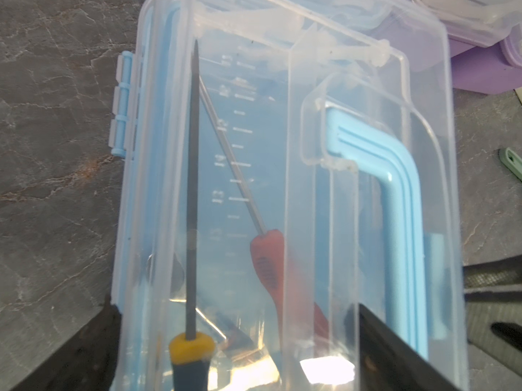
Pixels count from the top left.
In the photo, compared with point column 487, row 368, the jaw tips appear higher.
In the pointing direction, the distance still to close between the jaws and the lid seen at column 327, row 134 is 23 mm.
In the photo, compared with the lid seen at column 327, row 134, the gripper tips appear lower.
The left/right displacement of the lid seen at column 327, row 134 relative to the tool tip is 36 mm to the right.
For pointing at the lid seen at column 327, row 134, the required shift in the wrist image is up.
